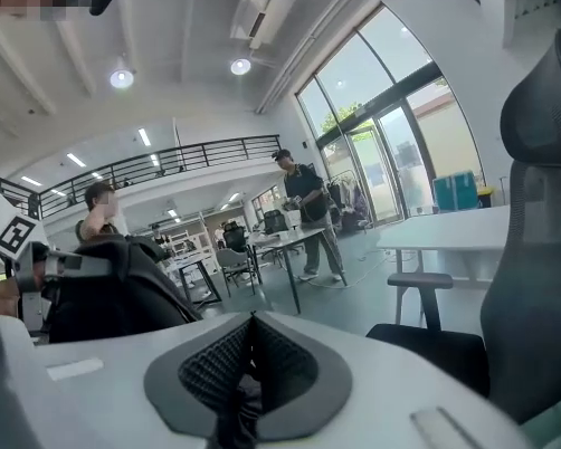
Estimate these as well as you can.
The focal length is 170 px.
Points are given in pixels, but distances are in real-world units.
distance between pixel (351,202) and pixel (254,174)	2.8 m
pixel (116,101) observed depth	2.8 m
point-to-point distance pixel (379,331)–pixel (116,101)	6.8 m
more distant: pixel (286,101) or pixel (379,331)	pixel (286,101)
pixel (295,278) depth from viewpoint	2.5 m
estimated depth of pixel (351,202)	4.0 m
